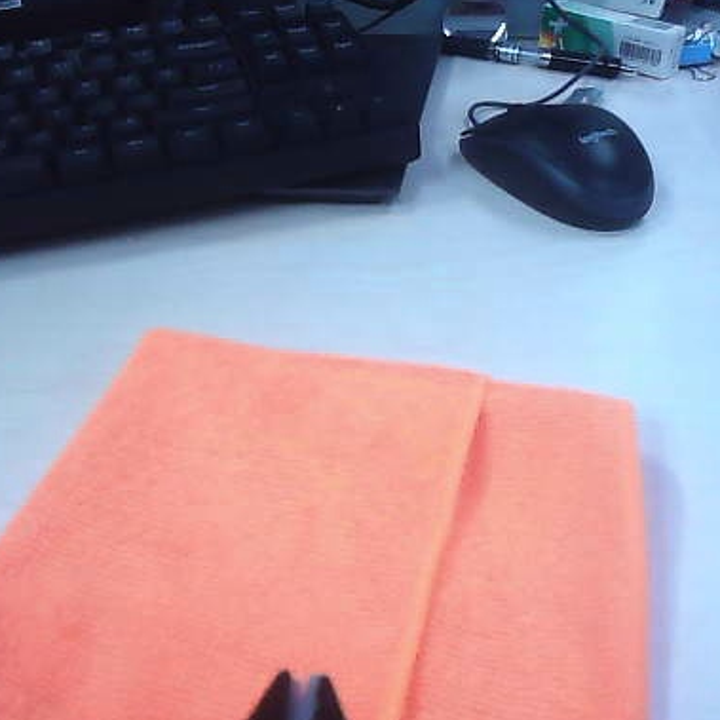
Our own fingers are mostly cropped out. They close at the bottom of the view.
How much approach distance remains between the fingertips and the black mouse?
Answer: That'd be 12.6 inches.
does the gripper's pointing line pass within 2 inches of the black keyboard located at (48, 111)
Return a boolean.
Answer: false
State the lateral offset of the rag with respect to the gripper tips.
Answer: Should be 0.7 inches to the left.
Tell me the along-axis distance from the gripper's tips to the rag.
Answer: It's 4.4 inches.
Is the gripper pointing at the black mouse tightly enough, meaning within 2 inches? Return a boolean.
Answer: false
